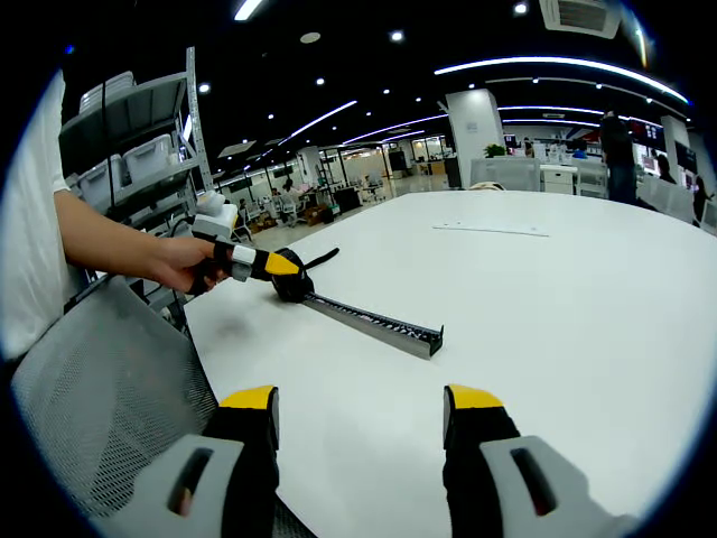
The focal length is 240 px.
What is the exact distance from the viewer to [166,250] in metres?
0.25

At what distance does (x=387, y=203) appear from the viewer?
41.89 inches

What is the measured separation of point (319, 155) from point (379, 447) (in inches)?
253.80

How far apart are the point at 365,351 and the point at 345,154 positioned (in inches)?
244.32

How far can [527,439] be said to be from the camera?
1.89 inches

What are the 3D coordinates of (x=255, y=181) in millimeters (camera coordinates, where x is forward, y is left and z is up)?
(5463, 2819, 2538)

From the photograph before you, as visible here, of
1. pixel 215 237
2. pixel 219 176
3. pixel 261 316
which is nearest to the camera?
pixel 215 237

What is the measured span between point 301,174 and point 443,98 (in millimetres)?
4173

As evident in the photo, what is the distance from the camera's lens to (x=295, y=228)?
4.96m

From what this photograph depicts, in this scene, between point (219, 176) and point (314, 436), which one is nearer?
point (314, 436)

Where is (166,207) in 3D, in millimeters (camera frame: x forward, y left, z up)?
(1575, 1827, 643)

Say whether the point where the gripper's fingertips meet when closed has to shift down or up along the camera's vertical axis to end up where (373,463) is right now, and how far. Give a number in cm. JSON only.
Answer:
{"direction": "down", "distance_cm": 7.3}

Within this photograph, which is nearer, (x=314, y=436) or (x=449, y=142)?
(x=314, y=436)

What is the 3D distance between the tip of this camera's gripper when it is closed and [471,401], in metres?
0.06

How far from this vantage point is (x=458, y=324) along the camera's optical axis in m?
0.25

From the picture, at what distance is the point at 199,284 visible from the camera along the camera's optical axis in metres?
0.31

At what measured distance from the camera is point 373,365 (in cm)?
22.7

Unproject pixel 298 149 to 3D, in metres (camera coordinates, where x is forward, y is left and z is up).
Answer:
(5.543, 1.715, 3.411)

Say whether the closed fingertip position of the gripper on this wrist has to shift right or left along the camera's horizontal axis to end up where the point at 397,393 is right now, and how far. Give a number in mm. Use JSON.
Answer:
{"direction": "right", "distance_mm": 26}

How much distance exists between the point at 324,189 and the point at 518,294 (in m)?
5.69

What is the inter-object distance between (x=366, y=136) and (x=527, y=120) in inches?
182.32

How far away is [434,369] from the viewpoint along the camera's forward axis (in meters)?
0.20

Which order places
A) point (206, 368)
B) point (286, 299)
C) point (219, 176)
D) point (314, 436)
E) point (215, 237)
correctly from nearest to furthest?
point (314, 436)
point (206, 368)
point (215, 237)
point (286, 299)
point (219, 176)

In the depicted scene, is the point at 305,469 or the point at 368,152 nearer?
the point at 305,469

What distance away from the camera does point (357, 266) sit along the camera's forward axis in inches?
18.36

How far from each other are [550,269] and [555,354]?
0.603 ft

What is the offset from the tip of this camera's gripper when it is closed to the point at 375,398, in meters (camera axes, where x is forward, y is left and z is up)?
(0.064, -0.008, -0.045)
